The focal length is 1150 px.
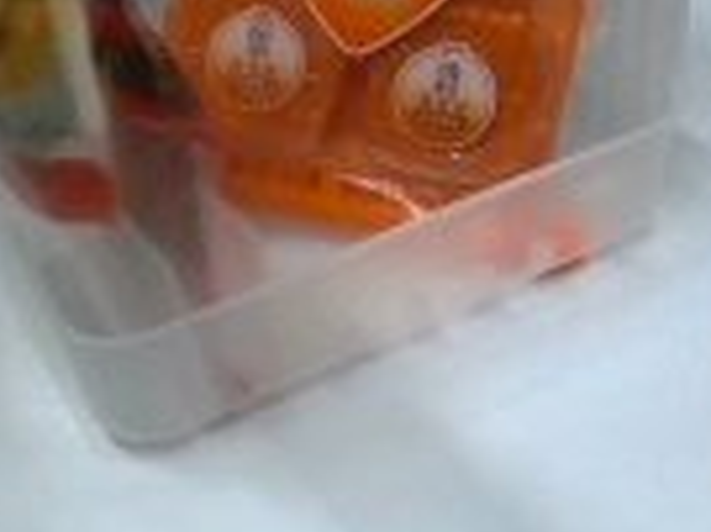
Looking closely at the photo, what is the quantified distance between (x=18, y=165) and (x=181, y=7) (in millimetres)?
174

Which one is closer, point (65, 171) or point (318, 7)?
point (65, 171)

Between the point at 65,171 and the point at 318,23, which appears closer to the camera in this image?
the point at 65,171

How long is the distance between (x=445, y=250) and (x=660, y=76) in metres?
0.10

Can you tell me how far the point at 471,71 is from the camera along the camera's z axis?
404mm

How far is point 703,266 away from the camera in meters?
0.41

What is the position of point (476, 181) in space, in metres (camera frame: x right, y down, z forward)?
(0.041, -0.030, 0.413)

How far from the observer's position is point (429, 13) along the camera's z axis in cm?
40.2

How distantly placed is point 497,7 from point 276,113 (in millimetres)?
85

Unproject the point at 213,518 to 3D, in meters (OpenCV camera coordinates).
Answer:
(-0.042, 0.073, 0.328)

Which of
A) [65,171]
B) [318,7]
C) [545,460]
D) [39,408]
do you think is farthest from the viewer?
[318,7]

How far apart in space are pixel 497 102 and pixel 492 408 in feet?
0.37

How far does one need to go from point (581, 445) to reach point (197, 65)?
190 millimetres

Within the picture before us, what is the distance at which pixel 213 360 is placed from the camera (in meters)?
0.34

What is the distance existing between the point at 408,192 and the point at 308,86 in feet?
0.17

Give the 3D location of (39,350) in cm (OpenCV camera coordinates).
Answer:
(-11.3, 3.0, 39.7)

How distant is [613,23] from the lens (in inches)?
16.17

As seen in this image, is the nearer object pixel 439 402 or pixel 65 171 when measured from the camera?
pixel 65 171

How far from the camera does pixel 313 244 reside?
431 mm

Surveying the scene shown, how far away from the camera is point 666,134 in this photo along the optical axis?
390mm

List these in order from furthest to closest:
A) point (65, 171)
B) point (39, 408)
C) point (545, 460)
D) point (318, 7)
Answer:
point (318, 7) > point (39, 408) > point (545, 460) > point (65, 171)

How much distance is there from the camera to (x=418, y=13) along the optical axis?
402 millimetres

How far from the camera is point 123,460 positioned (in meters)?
0.35
